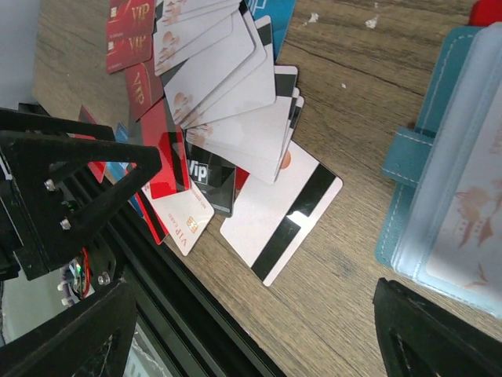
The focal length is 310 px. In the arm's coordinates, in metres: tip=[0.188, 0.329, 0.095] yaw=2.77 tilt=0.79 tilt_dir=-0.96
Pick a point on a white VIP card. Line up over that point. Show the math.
White VIP card: at (274, 216)
Going straight down, the gripper lands at: (356, 251)
Error right in the image ~ -0.051 m
Error up in the image ~ 0.015 m
Image right, in the arm's axes = (cos(yaw), sin(yaw)) = (cos(2.77), sin(2.77)) = (-0.932, 0.363)
Image up, in the arm's axes = (-sin(yaw), cos(yaw)) = (-0.363, -0.932)
Move = error right * image right + error up * image up = -0.051 * (-0.932, 0.363) + 0.015 * (-0.363, -0.932) = (0.042, -0.032) m
Goal = tip + move = (0.188, 0.329) + (0.042, -0.032) = (0.230, 0.297) m
Length of the move = sqrt(0.042**2 + (-0.032)**2) = 0.053 m
Lined up already (within 0.02 m)? 0.053 >= 0.02, so no
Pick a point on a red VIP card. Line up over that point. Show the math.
Red VIP card: at (131, 51)
Going straight down, the gripper lands at: (356, 251)
Error right in the image ~ -0.204 m
Error up in the image ~ 0.154 m
Image right, in the arm's axes = (cos(yaw), sin(yaw)) = (cos(2.77), sin(2.77)) = (-0.932, 0.363)
Image up, in the arm's axes = (-sin(yaw), cos(yaw)) = (-0.363, -0.932)
Move = error right * image right + error up * image up = -0.204 * (-0.932, 0.363) + 0.154 * (-0.363, -0.932) = (0.134, -0.218) m
Goal = tip + move = (0.188, 0.329) + (0.134, -0.218) = (0.322, 0.111) m
Length of the move = sqrt(0.134**2 + (-0.218)**2) = 0.256 m
Lined up already (within 0.02 m)? 0.256 >= 0.02, so no
